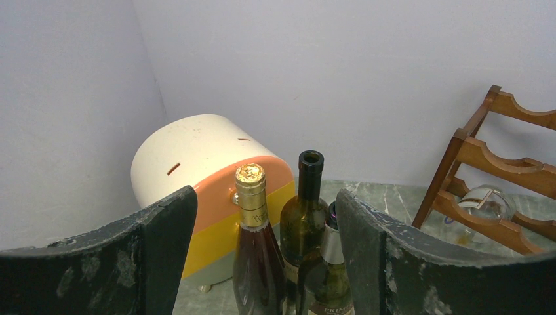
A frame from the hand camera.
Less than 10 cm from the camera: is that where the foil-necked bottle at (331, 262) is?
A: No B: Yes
A
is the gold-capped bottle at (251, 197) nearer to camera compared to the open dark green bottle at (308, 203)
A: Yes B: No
A
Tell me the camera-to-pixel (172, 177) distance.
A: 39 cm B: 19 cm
A
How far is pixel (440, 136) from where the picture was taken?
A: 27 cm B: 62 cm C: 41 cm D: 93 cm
B
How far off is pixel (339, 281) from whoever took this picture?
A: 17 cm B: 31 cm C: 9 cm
B
